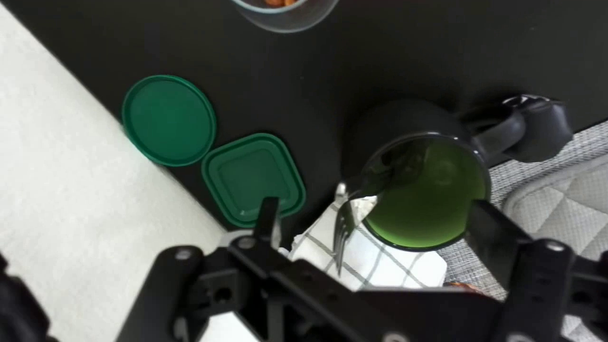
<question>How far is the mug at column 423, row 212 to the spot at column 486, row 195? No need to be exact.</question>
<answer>5 cm</answer>
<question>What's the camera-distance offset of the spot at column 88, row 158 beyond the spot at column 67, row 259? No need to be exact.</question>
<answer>6 cm</answer>
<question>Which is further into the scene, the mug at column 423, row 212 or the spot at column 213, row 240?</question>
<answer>The spot at column 213, row 240</answer>
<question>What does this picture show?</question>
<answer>A gripper is above a dark surface holding a black mug with a green inside, two green lids, a checked cloth and part of a clear container.</answer>
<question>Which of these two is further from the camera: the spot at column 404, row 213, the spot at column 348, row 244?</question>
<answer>The spot at column 348, row 244</answer>
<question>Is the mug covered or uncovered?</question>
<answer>Uncovered</answer>
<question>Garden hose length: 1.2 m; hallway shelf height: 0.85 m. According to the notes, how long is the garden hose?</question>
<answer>1.2 m</answer>
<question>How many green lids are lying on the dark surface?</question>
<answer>There are two green lids.</answer>
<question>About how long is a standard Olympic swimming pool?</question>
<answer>A standard Olympic swimming pool is 50 metres long.</answer>
